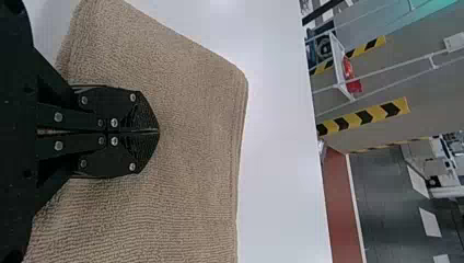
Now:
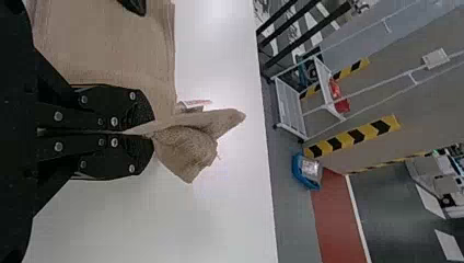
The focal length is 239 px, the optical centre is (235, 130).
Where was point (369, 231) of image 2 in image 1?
[363, 210]
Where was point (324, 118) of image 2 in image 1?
[334, 98]
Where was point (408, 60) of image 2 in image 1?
[428, 42]
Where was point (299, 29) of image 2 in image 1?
[310, 0]
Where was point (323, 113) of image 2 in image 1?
[334, 92]
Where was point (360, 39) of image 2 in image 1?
[378, 17]
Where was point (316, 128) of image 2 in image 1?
[325, 107]
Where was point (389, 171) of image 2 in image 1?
[385, 152]
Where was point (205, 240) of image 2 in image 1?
[279, 229]
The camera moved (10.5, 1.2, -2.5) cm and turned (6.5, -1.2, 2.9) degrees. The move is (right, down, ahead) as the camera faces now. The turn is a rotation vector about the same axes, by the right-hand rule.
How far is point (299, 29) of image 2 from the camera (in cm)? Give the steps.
In image 1: (310, 0)
Lens distortion: small
Corrected for the turn = (310, 0) rotated by (-6.5, 1.2, -2.9) degrees = (306, 29)
Shift in x = 306 − 299 = 7 px, too small to triangulate
Estimated depth ≈ 366.9 cm
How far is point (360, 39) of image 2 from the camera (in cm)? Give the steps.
In image 1: (378, 17)
Lens distortion: small
Corrected for the turn = (378, 17) rotated by (-6.5, 1.2, -2.9) degrees = (373, 41)
Shift in x = 373 − 360 = 13 px
Pixels from centre = 373 − 235 = 138 px
Depth = (focal length × move right − pixels from centre × move ahead) ÷ shift = (239 × 10.5 − 138 × (-2.5)) ÷ 13 = (2509.5 − (-345)) ÷ 13 = 2854.5 ÷ 13 = 219.6 cm
